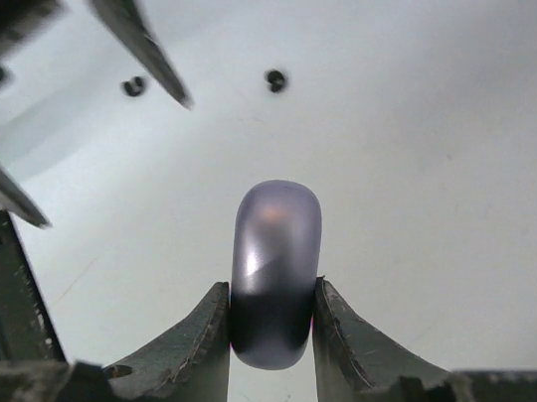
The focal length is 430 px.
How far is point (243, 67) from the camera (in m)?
0.513
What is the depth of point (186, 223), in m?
0.468
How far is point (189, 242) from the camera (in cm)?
46.1
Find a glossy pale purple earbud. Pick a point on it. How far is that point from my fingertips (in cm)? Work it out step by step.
Where the fingertips would meet: pixel (273, 289), depth ≈ 14.9 cm
Glossy pale purple earbud: pixel (278, 215), depth ≈ 12.6 cm
Forward = object depth - fingertip depth = 12.6 - 14.9 = -2.3 cm
Right of the fingertips ≈ 0.2 cm
Down from the fingertips ≈ -2.4 cm
Distance = √(forward² + right² + down²) = √((-2.3)² + 0.2² + (-2.4)²) = 3.3 cm
